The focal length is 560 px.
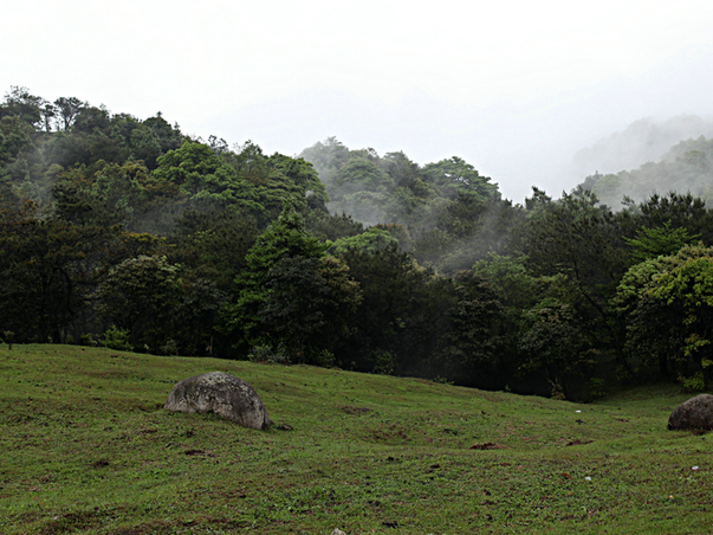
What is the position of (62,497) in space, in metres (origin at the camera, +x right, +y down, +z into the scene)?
(-6.36, 4.99, 12.61)

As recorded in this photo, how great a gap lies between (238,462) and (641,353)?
32.5 meters

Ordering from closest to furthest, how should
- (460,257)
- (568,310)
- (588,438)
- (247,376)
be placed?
(588,438)
(247,376)
(568,310)
(460,257)

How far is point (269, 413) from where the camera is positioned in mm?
23104

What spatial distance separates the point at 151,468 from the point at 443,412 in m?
14.4

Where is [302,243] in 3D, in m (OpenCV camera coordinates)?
(-4.51, -2.04, 47.63)

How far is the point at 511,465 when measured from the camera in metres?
15.1

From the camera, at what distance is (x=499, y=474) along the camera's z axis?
1417 centimetres

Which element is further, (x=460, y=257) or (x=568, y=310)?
(x=460, y=257)

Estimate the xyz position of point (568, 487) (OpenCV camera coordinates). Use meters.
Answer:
(4.93, 5.10, 12.71)

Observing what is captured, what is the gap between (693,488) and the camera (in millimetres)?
11476

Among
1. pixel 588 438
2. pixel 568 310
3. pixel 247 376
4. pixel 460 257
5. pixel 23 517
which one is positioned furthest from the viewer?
pixel 460 257

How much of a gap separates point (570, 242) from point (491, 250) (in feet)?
82.9

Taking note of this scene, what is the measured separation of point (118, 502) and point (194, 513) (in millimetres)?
1939

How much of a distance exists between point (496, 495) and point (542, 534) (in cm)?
269

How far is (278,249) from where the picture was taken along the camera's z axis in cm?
4752

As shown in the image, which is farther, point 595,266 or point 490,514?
point 595,266

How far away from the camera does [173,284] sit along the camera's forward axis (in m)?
43.8

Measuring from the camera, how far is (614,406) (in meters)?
35.2

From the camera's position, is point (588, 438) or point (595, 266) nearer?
point (588, 438)

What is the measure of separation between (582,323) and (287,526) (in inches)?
1585

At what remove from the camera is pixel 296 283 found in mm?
43535

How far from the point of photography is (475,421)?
79.1 ft
